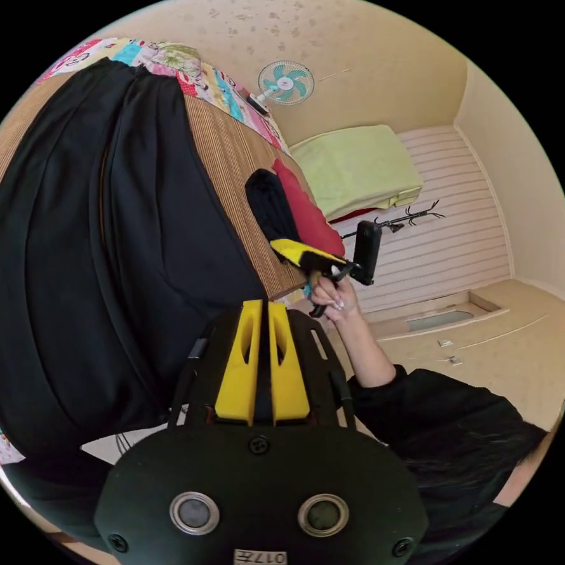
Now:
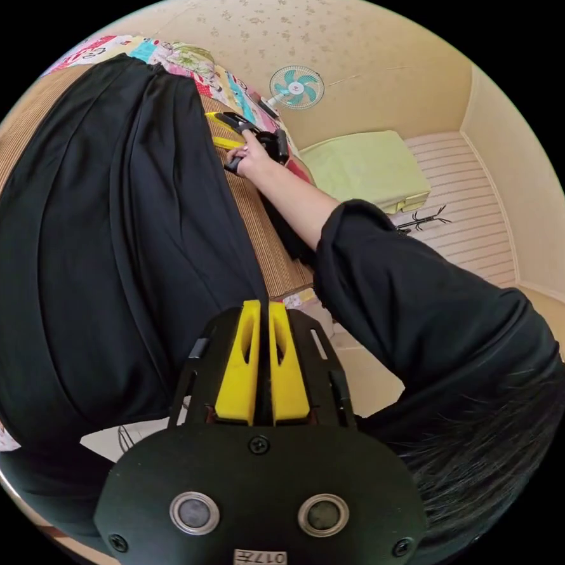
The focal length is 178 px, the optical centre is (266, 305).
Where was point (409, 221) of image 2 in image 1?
[402, 216]
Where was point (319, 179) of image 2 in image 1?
[310, 176]
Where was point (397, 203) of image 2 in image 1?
[390, 198]
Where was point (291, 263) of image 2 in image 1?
[279, 265]
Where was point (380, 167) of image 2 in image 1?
[372, 162]
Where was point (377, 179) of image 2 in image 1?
[369, 174]
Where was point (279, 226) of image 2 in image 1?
[265, 228]
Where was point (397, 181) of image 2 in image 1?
[389, 176]
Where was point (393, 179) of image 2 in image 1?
[386, 175]
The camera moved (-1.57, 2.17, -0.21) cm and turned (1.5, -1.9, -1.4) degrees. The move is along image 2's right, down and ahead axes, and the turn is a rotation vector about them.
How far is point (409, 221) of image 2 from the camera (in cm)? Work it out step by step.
Same point in image 1: (402, 216)
Lens distortion: too large to triangulate
Depth by eye ≈ 144.0 cm
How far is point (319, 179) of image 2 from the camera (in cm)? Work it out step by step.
Same point in image 1: (310, 176)
Lens distortion: too large to triangulate
Depth by eye ≈ 154.9 cm
